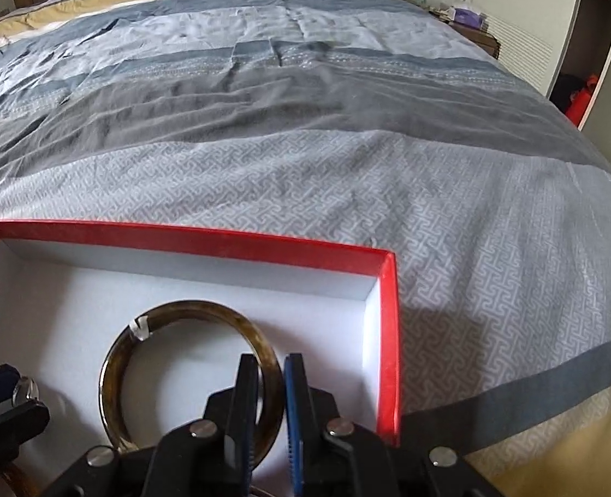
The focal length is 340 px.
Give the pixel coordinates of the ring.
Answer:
(22, 386)

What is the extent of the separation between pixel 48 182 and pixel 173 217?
12.5 centimetres

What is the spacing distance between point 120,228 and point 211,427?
0.09 m

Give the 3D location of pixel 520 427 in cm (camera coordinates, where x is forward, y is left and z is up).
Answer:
(10.5, -9.3, -7.2)

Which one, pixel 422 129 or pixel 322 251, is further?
pixel 422 129

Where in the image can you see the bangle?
(177, 312)

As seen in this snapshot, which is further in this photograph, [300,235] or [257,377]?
[300,235]

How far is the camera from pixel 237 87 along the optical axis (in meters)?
0.28

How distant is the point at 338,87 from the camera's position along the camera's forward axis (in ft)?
0.94

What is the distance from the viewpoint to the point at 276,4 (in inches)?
23.70

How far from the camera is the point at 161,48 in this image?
1.267 ft

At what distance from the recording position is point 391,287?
0.11 metres

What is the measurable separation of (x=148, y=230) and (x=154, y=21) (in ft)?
2.19

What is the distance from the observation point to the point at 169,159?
197 mm

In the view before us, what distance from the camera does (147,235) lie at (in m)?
0.12

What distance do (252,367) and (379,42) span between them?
1.633ft

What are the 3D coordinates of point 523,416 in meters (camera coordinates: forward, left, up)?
(0.108, -0.096, -0.068)

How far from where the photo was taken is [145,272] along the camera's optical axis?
14.0cm

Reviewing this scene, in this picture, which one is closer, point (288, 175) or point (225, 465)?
point (225, 465)

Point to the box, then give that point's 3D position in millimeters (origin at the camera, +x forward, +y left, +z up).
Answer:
(189, 235), at (119, 43, 5)
